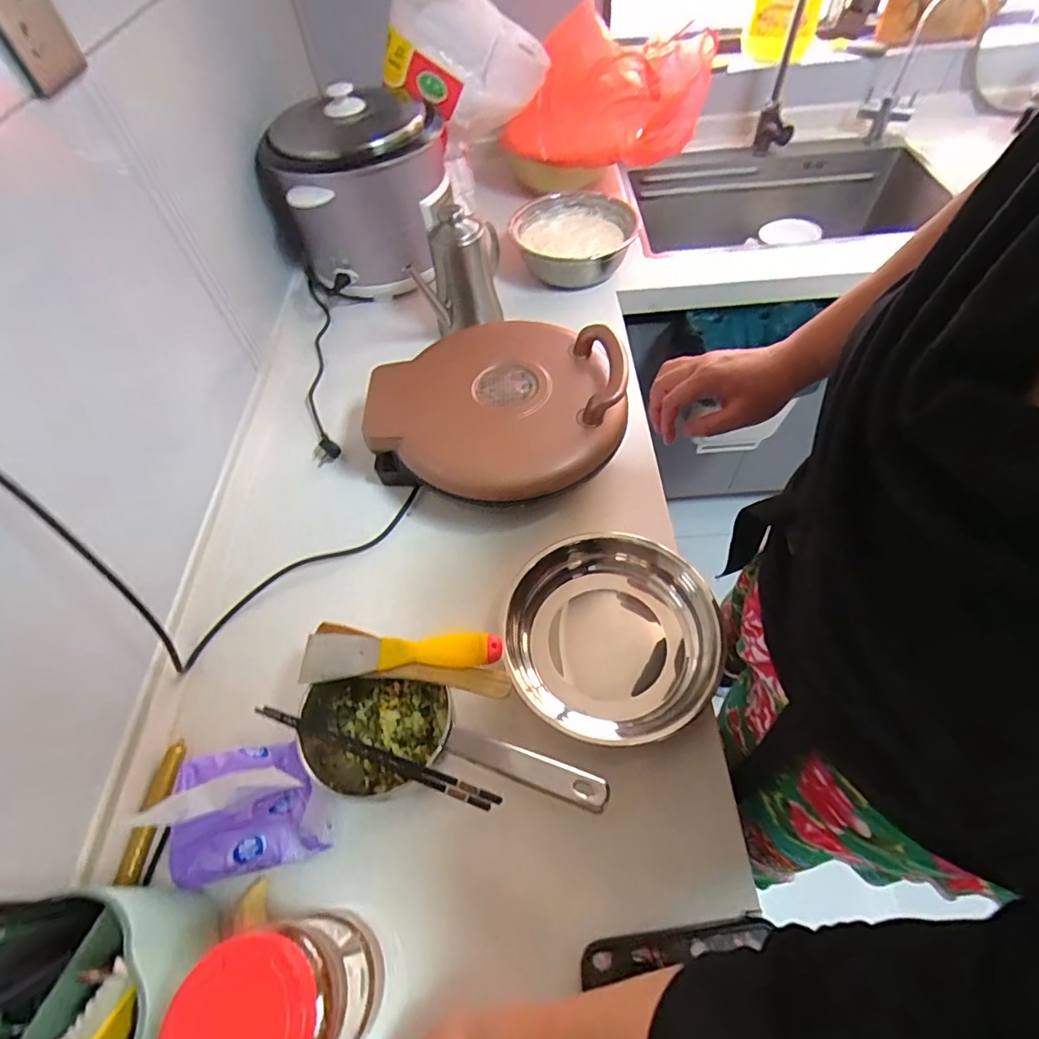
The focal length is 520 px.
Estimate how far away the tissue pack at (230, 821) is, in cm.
47.8
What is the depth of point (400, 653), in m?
0.489
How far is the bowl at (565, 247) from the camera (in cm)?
98.3
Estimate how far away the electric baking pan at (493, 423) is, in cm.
71.0
